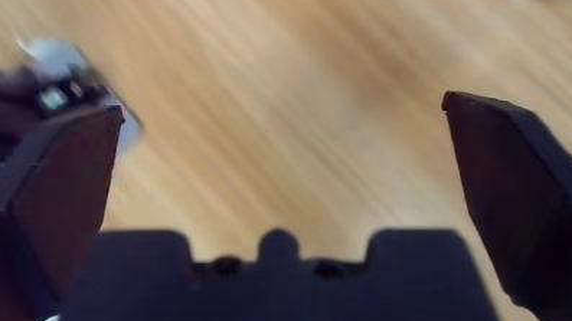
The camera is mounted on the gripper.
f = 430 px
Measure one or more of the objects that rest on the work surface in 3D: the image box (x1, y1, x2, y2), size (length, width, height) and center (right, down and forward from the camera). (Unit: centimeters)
- metal bracket: [20, 39, 143, 157], [14.4, 4.3, 3.8], [-16.9, -5.9, 33.4] cm

